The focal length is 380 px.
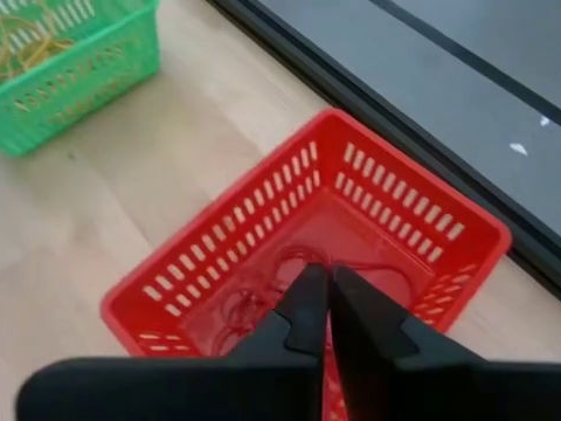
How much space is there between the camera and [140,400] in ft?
0.118

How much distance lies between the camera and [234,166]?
259 mm

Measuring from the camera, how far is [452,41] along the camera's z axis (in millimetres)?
1493

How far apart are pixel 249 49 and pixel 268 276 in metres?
0.194

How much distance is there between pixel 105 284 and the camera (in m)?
0.225

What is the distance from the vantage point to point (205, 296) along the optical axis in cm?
21.1

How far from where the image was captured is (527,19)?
1.540m

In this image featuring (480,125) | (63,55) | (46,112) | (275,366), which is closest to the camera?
(275,366)

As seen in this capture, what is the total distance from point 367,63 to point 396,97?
193 millimetres

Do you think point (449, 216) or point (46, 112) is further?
point (46, 112)

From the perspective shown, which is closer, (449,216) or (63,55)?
(449,216)

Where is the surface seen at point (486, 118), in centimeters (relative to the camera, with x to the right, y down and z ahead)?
(72.9, -32.4, 130.5)

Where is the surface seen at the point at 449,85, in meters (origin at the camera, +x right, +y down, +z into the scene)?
(0.609, -0.448, 1.338)

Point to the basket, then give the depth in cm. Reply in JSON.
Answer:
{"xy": [387, 234], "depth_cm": 22.7}

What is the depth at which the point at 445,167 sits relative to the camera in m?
0.232

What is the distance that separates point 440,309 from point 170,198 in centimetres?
17.4

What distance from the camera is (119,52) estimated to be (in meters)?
0.258

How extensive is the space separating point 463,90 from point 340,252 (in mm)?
1390
